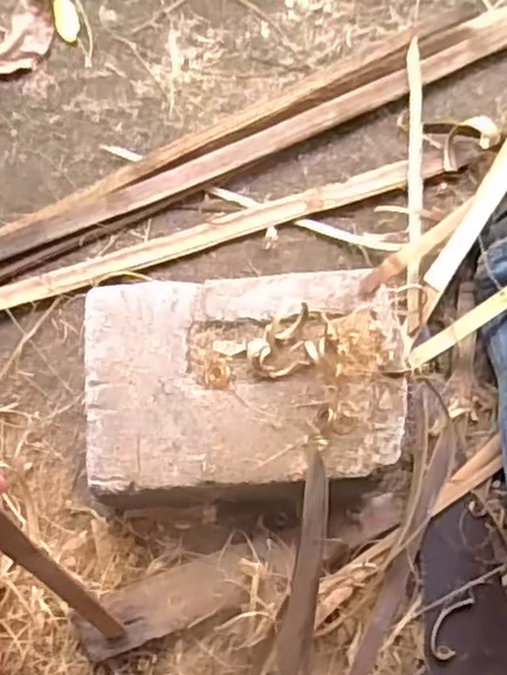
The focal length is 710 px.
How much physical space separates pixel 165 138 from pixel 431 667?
0.634m

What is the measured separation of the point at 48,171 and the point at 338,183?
32.1 cm

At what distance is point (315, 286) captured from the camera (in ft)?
2.213

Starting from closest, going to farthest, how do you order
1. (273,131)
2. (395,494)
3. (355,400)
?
(355,400), (395,494), (273,131)

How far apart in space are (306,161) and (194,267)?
18.7cm

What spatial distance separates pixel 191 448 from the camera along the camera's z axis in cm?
61.1

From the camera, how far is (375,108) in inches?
34.55

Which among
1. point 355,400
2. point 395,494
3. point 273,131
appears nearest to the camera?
point 355,400

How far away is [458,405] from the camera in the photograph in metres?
0.723

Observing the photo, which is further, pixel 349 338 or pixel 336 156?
pixel 336 156

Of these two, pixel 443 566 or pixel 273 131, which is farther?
pixel 273 131

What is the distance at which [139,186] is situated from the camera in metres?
0.806

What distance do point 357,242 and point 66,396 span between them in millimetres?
355

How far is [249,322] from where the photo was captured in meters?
0.662

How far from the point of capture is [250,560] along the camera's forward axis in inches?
24.20

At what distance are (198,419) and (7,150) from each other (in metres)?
0.414

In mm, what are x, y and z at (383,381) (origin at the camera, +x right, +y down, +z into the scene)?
(114, 42, 642)

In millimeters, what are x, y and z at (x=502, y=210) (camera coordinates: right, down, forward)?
(257, -124, 809)

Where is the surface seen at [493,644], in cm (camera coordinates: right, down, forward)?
(21.9, 28.0, 62.6)

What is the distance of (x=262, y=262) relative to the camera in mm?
803

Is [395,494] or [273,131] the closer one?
[395,494]

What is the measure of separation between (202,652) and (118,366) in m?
0.276

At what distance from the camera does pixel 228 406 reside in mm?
630
